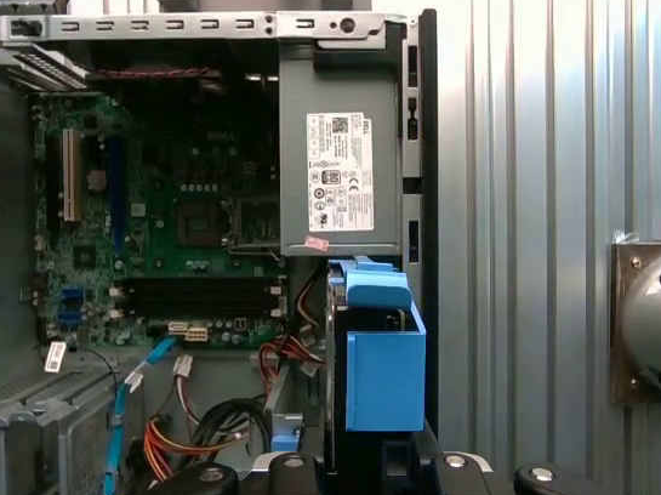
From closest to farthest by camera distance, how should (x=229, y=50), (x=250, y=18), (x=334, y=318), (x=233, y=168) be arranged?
(x=334, y=318) → (x=250, y=18) → (x=229, y=50) → (x=233, y=168)

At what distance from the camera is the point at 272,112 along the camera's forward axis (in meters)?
0.45

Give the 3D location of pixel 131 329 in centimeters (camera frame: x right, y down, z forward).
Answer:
(-19.0, 7.8, 46.0)

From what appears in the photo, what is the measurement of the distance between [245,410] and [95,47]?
0.30 meters

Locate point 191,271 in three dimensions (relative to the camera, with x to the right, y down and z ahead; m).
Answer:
(-0.133, 0.023, 0.459)

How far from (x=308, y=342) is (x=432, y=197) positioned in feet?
0.73

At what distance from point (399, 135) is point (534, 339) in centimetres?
28.1

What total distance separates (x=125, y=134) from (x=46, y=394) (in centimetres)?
23.8

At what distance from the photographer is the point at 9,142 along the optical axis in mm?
430

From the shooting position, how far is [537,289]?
18.58 inches

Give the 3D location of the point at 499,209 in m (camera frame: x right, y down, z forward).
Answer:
(0.167, -0.038, 0.471)

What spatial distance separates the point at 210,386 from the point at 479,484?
16.09 inches

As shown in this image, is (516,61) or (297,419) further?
(516,61)

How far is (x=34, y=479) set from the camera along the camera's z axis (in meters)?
0.46

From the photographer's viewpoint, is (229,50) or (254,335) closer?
(229,50)

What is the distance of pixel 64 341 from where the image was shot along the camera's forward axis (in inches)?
17.90

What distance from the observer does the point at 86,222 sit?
1.502 feet

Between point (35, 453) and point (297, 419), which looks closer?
point (297, 419)

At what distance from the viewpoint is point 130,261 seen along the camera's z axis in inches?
18.07

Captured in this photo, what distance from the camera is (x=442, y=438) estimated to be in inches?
18.85

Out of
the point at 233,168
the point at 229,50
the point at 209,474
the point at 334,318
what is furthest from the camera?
the point at 233,168

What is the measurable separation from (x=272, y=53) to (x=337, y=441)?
28.3 cm

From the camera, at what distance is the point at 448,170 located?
1.546ft
